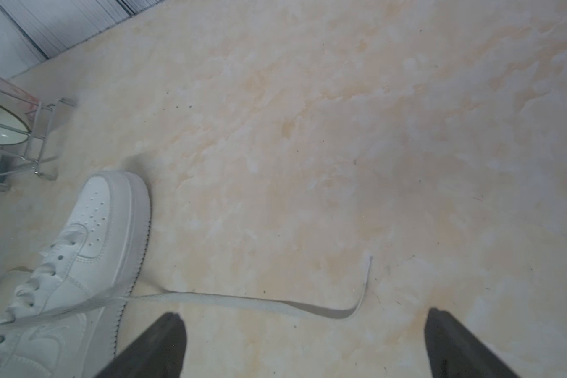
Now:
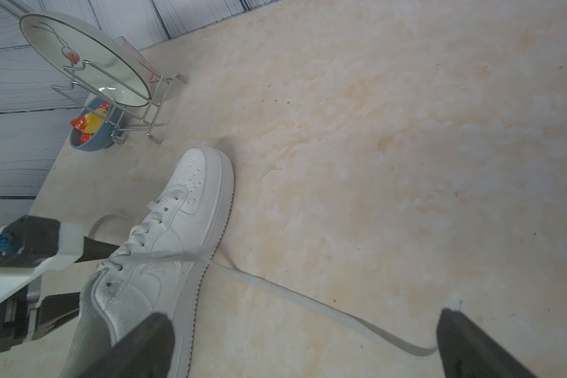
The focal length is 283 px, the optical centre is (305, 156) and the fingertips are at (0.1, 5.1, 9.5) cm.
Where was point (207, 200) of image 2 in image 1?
[114, 237]
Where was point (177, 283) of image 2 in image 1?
[84, 335]
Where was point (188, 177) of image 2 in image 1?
[89, 213]
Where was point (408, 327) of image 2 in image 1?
[332, 295]
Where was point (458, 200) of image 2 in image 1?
[356, 167]
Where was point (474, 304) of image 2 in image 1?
[382, 257]
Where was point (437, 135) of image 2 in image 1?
[331, 111]
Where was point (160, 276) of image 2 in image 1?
[58, 335]
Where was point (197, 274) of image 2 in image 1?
[112, 316]
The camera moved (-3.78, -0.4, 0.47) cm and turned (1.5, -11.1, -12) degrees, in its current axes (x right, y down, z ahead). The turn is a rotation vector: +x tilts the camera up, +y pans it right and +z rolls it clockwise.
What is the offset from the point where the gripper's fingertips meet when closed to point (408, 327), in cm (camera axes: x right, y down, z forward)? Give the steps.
Same point in image 1: (332, 295)
Lens distortion: small
With the camera's turn undone = (332, 295) rotated by (-1.5, 11.1, 12) degrees = (357, 317)
Disparity in x = 357 - 408 = -51 px
Pixels from centre = 357 - 305 = 52 px
Depth = (focal length × move right - pixels from centre × move ahead) / disparity = (283 × (-3.78) - 52 × 0.47) / (-51) = (-1069.74 - 24.44) / (-51) = -1094.18 / (-51) = 21.5 cm
Right of the camera ≈ 7.8 cm
Down from the camera ≈ 12.2 cm
From the fingertips = (right, down, depth) - fingertips = (7.8, 12.2, 21.5) - (0.1, 5.1, 9.5) = (7.7, 7.1, 12.0) cm
Would closing now pinch that exact spot? no
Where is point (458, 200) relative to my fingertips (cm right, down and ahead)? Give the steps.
Same point in image 1: (356, 167)
Lens distortion: small
With the camera's turn undone = (356, 167) rotated by (-1.5, 11.1, 12) degrees = (411, 192)
Disparity in x = 411 - 458 = -47 px
Pixels from centre = 411 - 305 = 106 px
Depth = (focal length × move right - pixels from centre × move ahead) / disparity = (283 × (-3.78) - 106 × 0.47) / (-47) = (-1069.74 - 49.82) / (-47) = -1119.56 / (-47) = 23.8 cm
Right of the camera ≈ 12.8 cm
Down from the camera ≈ 3.5 cm
From the fingertips = (right, down, depth) - fingertips = (12.8, 3.5, 23.8) - (0.1, 5.1, 9.5) = (12.7, -1.6, 14.3) cm
Would closing now pinch that exact spot? no
